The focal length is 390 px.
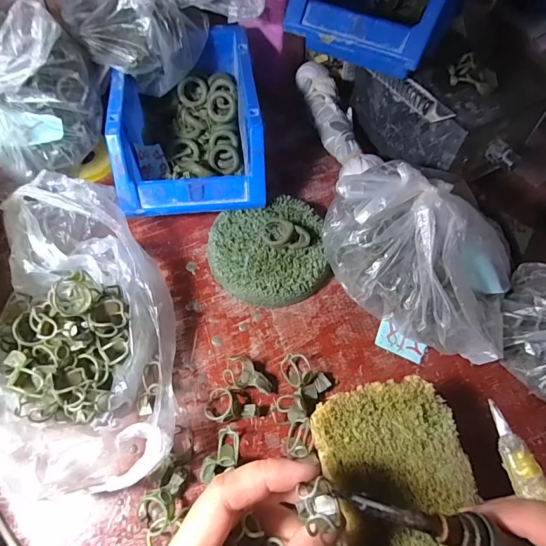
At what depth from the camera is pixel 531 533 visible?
0.182 meters

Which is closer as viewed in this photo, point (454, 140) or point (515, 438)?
point (515, 438)

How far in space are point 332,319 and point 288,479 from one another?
0.518 ft

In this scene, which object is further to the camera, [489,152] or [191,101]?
[191,101]

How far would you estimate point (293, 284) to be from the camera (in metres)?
0.313

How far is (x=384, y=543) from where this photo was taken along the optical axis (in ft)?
0.709

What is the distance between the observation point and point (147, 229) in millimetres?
354

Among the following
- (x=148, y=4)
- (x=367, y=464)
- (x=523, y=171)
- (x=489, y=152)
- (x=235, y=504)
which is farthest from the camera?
(x=523, y=171)

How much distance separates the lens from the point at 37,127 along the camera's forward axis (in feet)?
1.044

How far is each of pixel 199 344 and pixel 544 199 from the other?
1.183ft

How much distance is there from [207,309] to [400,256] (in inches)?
6.24

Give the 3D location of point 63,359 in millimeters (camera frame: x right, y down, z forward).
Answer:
(-135, 56, 251)

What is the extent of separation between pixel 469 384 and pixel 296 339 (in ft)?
0.459

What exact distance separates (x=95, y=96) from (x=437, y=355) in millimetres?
366

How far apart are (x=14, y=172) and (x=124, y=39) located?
5.50 inches

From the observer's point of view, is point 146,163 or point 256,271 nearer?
point 256,271

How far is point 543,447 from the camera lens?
28.7 cm

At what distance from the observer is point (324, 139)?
401 mm

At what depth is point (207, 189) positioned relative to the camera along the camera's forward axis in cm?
32.7

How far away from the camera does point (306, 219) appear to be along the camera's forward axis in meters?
0.339

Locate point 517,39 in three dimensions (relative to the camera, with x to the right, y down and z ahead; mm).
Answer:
(278, -266, 441)

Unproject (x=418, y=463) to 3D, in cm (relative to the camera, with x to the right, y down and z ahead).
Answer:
(8.8, 11.6, 23.6)

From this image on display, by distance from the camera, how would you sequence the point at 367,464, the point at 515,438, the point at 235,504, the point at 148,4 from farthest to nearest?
the point at 148,4 → the point at 367,464 → the point at 515,438 → the point at 235,504
